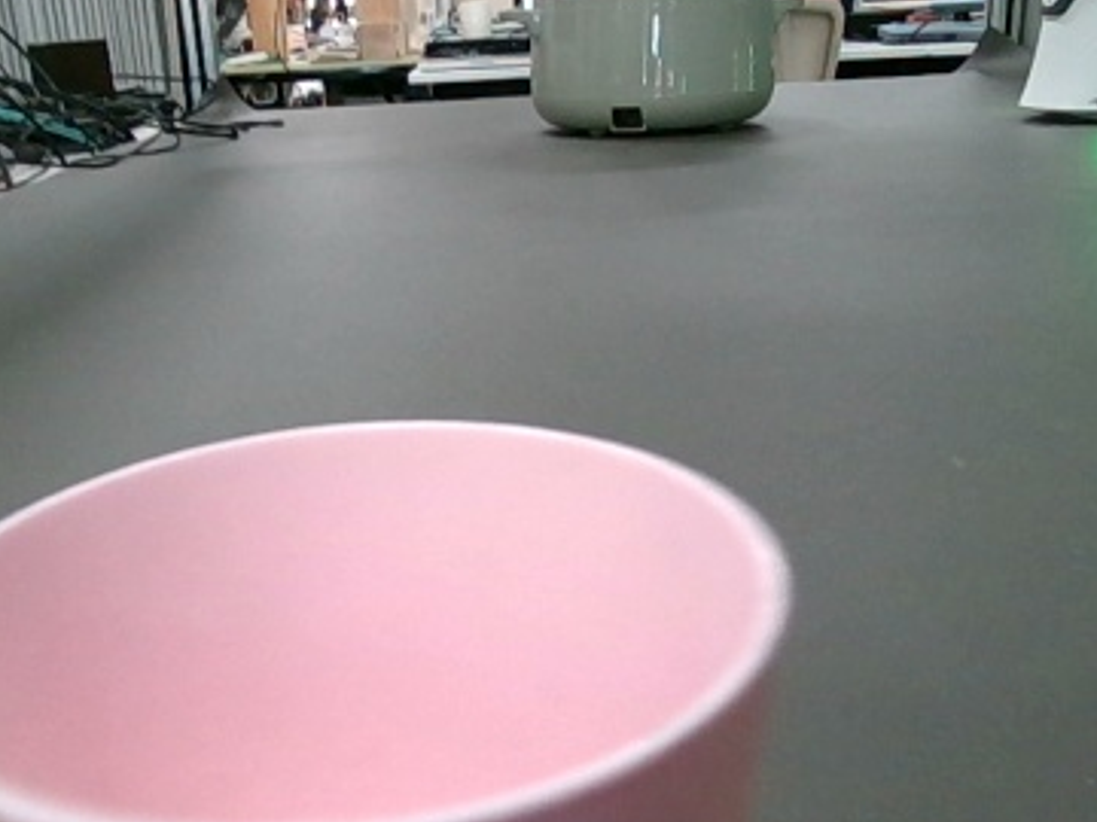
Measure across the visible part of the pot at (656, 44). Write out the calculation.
Real size: about 24.0 cm
Edges: (534, 30), (778, 30)
Apparent size = 778 - 534 = 244 px
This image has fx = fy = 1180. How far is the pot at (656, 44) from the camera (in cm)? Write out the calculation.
Depth = focal length * real size / apparent size = 1180 * 24.0 / 244 = 116.1 cm
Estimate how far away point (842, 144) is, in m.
1.004
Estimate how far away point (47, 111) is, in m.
1.355
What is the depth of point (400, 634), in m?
0.126
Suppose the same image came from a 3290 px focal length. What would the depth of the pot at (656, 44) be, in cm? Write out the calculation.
Depth = focal length * real size / apparent size = 3290 * 24.0 / 244 = 323.6 cm
